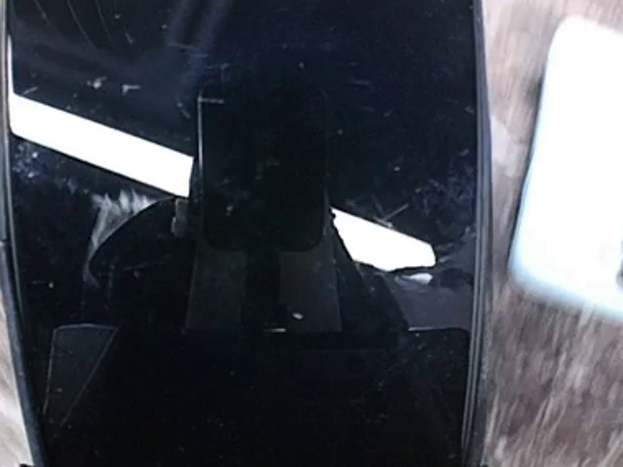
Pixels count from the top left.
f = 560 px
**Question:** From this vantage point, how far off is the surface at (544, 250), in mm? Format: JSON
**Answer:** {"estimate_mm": 247}

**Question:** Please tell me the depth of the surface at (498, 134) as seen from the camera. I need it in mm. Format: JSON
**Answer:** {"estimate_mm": 283}

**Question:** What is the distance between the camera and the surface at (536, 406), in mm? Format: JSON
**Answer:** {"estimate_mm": 236}

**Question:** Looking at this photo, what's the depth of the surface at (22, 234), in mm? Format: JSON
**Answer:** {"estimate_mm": 75}

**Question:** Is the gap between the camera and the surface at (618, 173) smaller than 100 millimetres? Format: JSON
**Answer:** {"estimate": false}

